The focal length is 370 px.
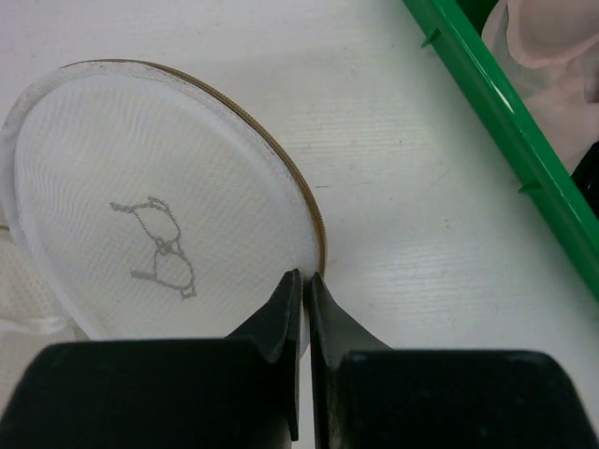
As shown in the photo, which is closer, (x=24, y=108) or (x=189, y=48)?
(x=24, y=108)

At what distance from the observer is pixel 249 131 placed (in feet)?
0.44

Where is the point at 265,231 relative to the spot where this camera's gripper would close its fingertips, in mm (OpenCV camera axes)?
(-16, -17, 0)

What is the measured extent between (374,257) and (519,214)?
0.11 m

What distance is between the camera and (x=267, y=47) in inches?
10.71

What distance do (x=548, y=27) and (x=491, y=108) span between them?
0.06 metres

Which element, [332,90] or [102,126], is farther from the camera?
[332,90]

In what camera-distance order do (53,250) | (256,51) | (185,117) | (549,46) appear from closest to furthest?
(185,117) → (53,250) → (549,46) → (256,51)

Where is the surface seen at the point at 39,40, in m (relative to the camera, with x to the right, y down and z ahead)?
(-0.204, -0.145, 0.278)

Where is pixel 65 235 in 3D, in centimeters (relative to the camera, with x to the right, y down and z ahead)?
(-11.8, 0.2, 17.7)

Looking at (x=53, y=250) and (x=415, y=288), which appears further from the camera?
(x=415, y=288)

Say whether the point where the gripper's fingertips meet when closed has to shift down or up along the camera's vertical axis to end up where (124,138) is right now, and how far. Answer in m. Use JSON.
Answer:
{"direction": "up", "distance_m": 0.055}

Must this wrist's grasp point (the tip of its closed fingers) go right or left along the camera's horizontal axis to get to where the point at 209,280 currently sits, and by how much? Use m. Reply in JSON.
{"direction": "left", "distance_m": 0.044}

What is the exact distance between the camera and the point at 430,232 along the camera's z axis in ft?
0.91

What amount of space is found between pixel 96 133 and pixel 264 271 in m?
0.09

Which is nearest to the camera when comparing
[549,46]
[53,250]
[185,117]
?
[185,117]

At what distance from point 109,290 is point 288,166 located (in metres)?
0.12

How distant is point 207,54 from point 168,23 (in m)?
0.04

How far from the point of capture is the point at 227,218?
15.3 centimetres

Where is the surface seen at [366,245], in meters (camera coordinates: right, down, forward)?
(0.045, 0.012, 0.281)

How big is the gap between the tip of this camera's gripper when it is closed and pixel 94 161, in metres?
0.10

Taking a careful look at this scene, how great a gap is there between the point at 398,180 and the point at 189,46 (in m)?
0.19

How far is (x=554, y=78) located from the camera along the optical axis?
9.93 inches

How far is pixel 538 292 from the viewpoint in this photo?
0.28 metres

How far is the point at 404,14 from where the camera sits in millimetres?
266

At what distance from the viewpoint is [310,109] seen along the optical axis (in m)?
0.27

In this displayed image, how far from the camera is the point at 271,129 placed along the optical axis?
0.908 feet
